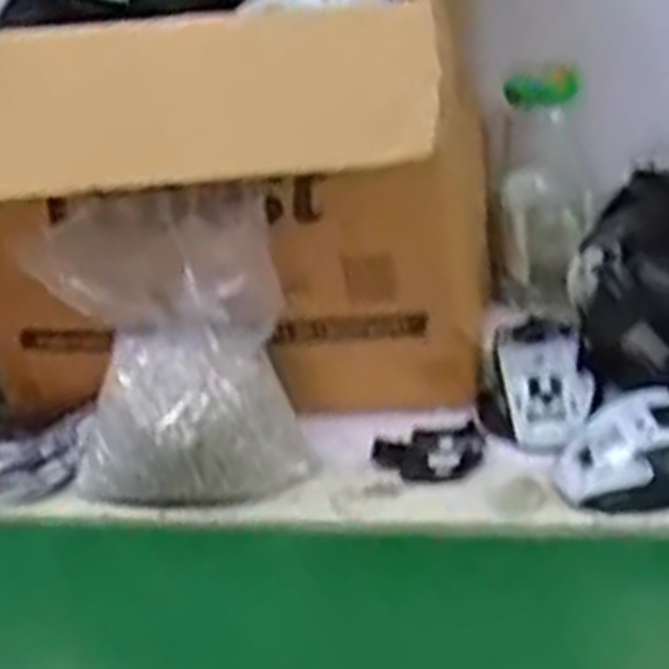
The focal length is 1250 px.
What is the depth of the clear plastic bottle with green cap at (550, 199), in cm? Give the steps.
Endpoints: (540, 63), (550, 305)
Actual span ≈ 16.3 cm
Span in the image = sqrt((550 - 540)^2 + (305 - 63)^2) = 242 px
Depth = focal length * actual span / span in the image = 1250 * 16.3 / 242 = 84.2 cm
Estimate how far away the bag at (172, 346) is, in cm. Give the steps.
Endpoints: (135, 194), (198, 504)
Actual span ≈ 17.6 cm
Span in the image = sqrt((198 - 135)^2 + (504 - 194)^2) = 316 px
Depth = focal length * actual span / span in the image = 1250 * 17.6 / 316 = 69.6 cm
